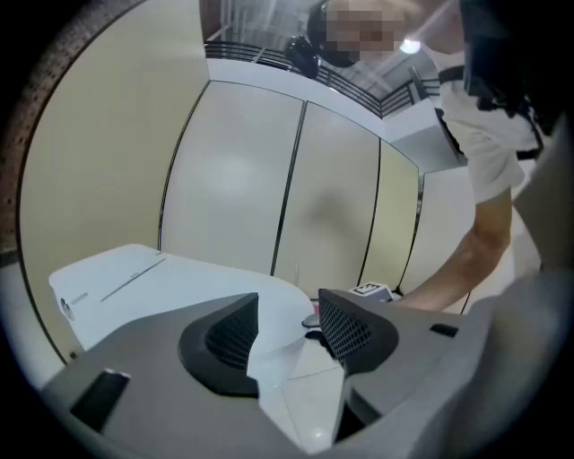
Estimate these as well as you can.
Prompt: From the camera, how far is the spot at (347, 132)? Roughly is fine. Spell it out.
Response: one hundred seven centimetres

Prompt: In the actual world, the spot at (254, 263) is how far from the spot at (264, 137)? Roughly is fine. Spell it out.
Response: ninety-four centimetres

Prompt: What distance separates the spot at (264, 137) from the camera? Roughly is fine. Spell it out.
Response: eighty-nine centimetres

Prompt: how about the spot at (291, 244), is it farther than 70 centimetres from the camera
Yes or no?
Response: yes

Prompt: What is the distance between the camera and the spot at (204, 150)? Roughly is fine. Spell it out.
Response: seventy-nine centimetres

